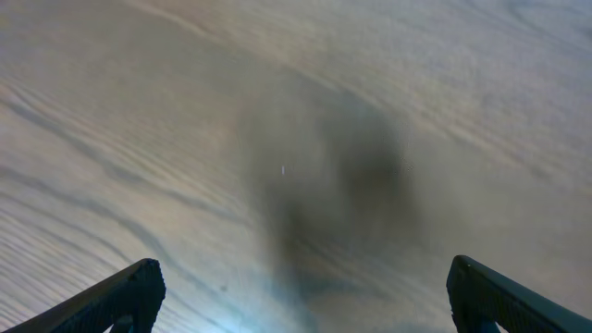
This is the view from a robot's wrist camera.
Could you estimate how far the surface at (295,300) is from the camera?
about 26 centimeters
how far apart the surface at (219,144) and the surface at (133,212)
about 11 centimeters
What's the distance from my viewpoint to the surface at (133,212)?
about 29 centimeters
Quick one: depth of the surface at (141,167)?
about 31 centimeters
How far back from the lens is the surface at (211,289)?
about 26 centimeters
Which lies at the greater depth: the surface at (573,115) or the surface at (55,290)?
the surface at (573,115)
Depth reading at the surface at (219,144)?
about 32 centimeters
